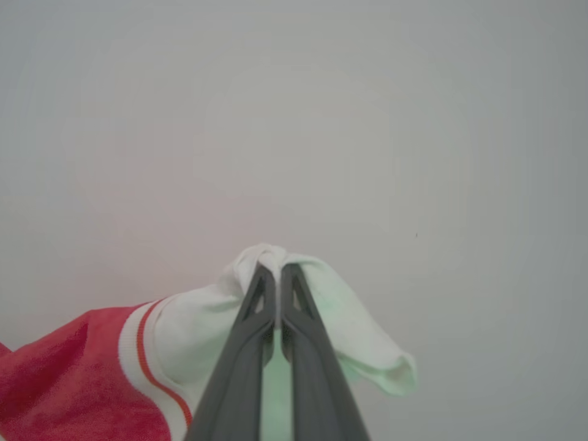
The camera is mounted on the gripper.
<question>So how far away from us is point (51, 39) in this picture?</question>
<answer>approx. 29.3 centimeters</answer>
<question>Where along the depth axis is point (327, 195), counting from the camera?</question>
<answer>approx. 28.8 centimeters</answer>
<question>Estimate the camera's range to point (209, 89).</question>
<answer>approx. 27.9 centimeters</answer>
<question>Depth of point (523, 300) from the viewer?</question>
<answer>approx. 28.2 centimeters</answer>
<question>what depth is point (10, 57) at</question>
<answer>approx. 30.1 centimeters</answer>
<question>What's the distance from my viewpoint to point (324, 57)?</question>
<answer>approx. 26.6 centimeters</answer>
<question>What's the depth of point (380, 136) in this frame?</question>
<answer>approx. 27.6 centimeters</answer>
